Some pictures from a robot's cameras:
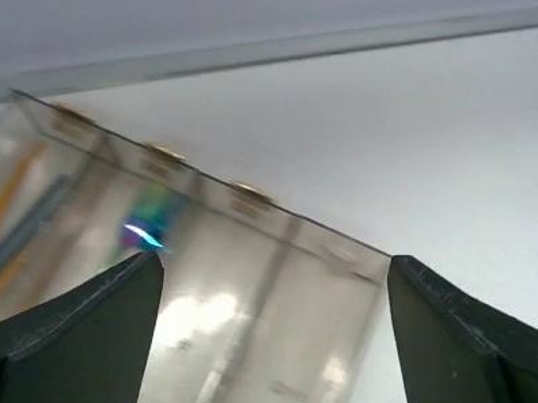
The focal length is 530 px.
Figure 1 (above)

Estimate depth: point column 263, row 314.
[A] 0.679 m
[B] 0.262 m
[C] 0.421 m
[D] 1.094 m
C
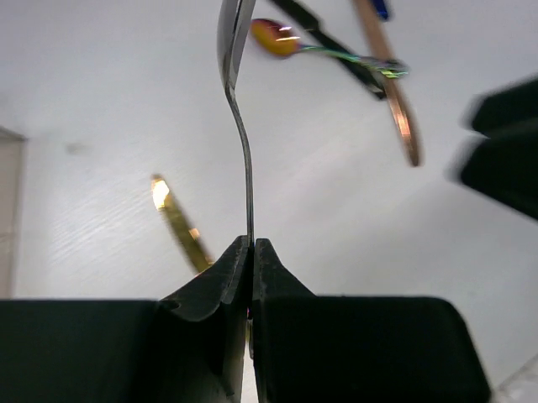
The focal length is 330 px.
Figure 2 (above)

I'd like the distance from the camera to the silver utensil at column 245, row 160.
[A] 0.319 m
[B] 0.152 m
A
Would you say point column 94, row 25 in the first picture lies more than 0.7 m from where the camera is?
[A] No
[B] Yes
A
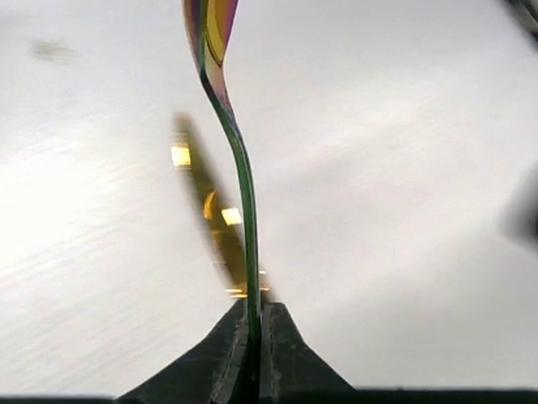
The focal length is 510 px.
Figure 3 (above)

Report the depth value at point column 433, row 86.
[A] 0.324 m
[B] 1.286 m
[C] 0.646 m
A
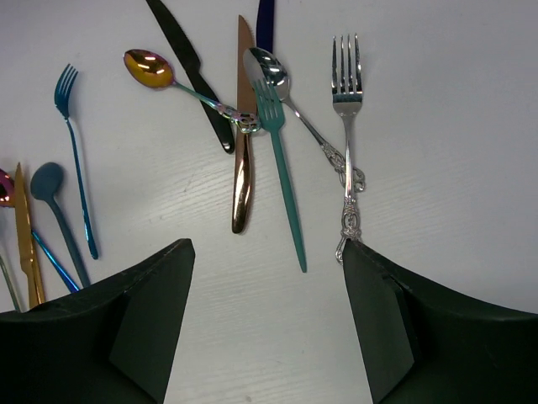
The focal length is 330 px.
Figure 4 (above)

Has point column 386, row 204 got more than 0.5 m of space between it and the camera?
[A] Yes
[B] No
B
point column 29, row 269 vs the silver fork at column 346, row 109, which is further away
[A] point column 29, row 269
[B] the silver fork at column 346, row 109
A
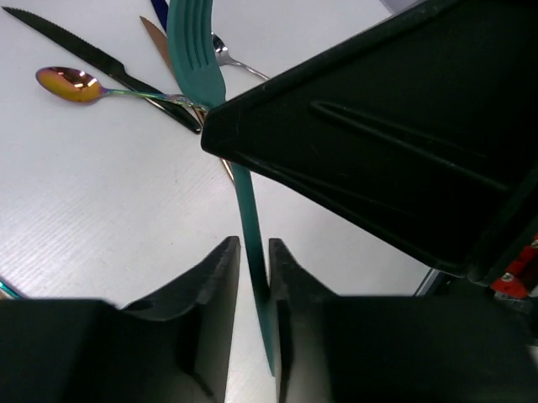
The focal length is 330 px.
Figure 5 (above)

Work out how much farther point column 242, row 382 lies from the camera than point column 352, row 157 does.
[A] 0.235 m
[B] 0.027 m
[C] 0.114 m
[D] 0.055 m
A
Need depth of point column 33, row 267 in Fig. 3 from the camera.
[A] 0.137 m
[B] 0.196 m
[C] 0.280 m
C
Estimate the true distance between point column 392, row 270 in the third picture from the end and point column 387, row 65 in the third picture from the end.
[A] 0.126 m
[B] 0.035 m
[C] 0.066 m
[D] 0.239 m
A
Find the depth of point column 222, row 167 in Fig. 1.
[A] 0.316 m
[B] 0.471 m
B
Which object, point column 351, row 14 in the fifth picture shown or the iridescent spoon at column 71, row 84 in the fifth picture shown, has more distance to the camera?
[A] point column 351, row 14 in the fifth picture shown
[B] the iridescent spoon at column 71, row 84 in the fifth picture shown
A
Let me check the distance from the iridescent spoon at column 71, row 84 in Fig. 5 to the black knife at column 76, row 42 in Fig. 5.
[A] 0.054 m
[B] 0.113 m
A
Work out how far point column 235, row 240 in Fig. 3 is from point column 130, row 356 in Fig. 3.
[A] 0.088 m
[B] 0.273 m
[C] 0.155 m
A
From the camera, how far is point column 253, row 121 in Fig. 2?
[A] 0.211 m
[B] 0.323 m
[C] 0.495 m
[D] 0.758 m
B
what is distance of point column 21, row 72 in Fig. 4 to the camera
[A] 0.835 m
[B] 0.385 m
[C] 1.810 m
B
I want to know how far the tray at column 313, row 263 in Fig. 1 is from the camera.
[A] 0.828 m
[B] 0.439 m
B
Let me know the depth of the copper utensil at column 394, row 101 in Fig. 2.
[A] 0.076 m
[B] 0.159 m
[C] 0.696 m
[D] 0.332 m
D
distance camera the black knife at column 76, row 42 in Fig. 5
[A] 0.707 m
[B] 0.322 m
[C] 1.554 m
B
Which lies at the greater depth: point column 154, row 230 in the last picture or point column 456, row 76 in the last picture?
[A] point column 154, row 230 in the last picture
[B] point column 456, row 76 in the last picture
A
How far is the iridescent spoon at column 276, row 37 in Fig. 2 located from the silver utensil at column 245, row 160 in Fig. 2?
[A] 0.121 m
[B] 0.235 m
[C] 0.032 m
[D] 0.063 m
A
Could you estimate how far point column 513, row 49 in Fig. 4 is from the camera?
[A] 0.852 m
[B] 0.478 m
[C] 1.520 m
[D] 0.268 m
D
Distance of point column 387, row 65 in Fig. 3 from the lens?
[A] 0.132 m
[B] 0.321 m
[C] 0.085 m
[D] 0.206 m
B
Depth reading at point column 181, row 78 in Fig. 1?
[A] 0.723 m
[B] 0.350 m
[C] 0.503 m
C
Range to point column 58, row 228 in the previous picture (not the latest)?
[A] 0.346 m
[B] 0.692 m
A
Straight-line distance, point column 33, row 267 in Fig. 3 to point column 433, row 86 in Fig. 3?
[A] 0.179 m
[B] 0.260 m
B
